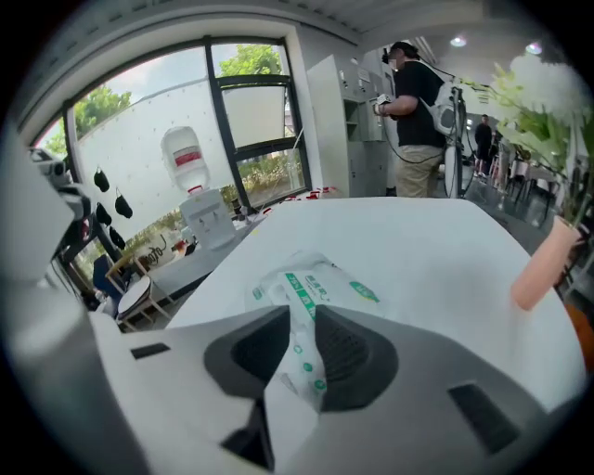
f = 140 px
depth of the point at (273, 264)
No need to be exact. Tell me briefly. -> Roughly 25 cm from the viewpoint.
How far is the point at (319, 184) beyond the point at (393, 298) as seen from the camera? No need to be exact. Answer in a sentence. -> My estimate is 162 cm.
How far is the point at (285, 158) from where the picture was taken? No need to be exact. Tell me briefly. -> Maybe 170 cm.
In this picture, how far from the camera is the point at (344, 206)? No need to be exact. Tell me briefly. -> 41 cm, roughly.
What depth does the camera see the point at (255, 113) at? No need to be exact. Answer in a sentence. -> The camera is 127 cm from the point at (255, 113).
